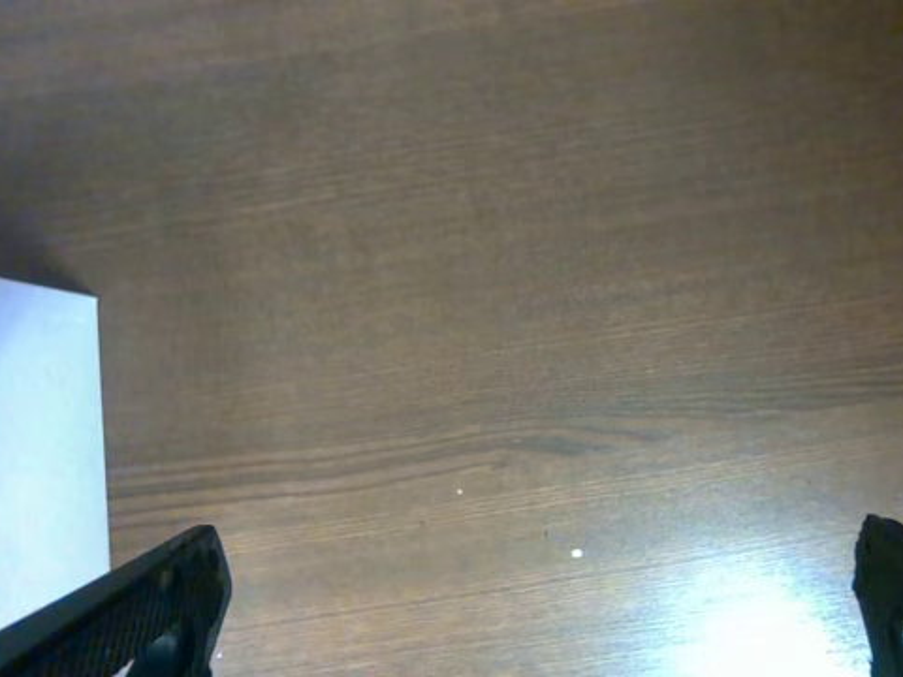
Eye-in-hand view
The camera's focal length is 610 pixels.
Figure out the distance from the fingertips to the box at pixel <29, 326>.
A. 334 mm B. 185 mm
A
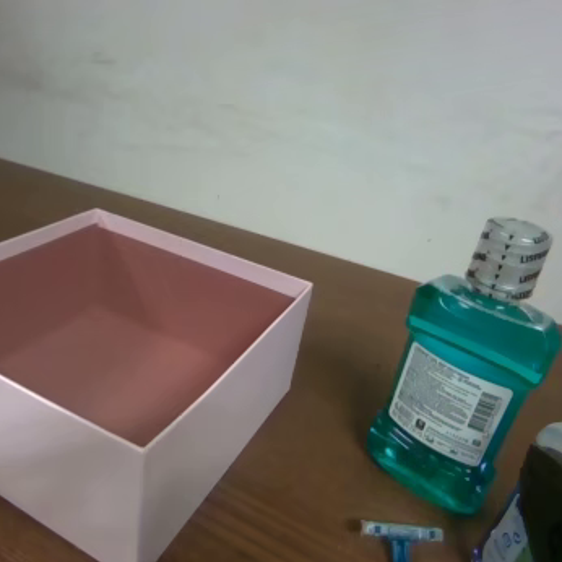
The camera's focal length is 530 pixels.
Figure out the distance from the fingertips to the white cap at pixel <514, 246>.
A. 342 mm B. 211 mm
B
